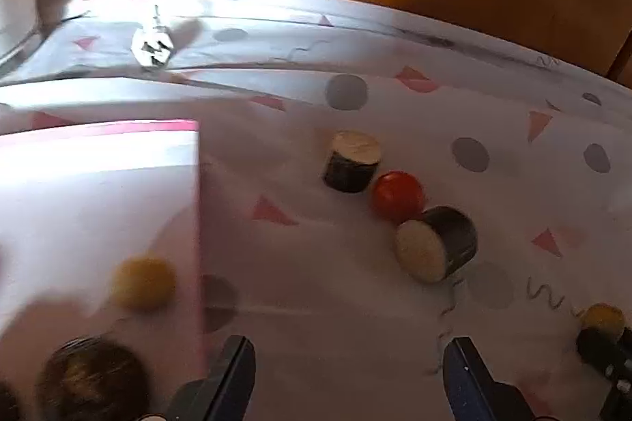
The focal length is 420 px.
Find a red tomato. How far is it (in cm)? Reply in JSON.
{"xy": [398, 199], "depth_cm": 23.2}
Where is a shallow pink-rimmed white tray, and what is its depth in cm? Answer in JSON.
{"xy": [11, 233], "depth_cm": 17.3}
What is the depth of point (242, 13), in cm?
35.5
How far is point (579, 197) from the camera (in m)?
0.30
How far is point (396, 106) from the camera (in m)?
0.30
